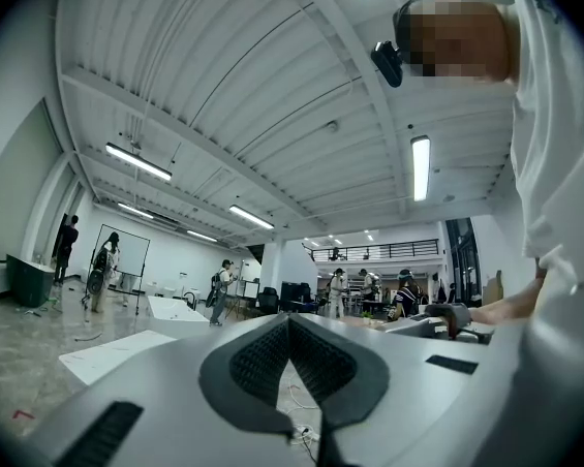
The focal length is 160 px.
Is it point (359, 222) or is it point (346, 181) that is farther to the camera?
point (359, 222)

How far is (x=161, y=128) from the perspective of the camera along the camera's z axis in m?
1.379

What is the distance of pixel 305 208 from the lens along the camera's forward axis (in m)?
3.572

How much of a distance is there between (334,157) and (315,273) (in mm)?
4843

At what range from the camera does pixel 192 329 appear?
5.713ft

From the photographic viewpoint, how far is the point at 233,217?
433.6 cm

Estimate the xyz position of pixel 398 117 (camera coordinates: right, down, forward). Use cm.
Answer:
(118.5, -129.4, 131.3)

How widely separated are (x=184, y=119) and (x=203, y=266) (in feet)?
16.886

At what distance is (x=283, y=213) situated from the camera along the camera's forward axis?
12.826 feet

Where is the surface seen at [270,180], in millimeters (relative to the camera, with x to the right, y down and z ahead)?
(-385, -959, 2704)

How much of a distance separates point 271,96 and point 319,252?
17.485 ft

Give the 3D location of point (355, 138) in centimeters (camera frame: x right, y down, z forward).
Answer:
(79.5, -119.0, 172.6)

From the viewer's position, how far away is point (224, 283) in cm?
359.2

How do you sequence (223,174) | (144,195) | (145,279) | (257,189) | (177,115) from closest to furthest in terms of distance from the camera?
(177,115) < (223,174) < (257,189) < (144,195) < (145,279)

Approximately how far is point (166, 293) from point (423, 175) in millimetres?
7321

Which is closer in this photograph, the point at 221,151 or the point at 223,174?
the point at 221,151

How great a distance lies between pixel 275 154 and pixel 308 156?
0.477 metres

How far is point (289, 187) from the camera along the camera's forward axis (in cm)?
286.6

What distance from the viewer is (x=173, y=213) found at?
14.232ft

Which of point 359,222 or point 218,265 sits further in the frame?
point 218,265

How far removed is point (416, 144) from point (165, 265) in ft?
22.432

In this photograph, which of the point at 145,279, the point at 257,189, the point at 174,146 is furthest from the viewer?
the point at 145,279

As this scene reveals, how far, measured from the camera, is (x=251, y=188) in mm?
2991
